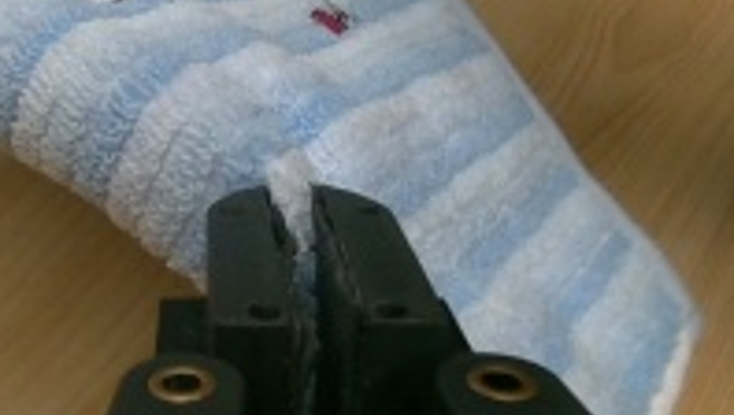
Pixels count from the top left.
Can you tell me whether pixel (520, 209) or the blue-and-white striped towel at (164, 46) is closer to the camera?
Answer: The blue-and-white striped towel at (164, 46).
Which lies at the greater depth: pixel (628, 135) or pixel (227, 213)?
Answer: Pixel (628, 135).
Pixel (220, 79) is how far from the camera? Roughly is fine.
Answer: 5 inches.
the camera and pixel (598, 98) less than 16 inches apart?
Answer: Yes.
Between pixel (376, 120) and pixel (309, 272), which is at greater depth?
Answer: Pixel (376, 120).
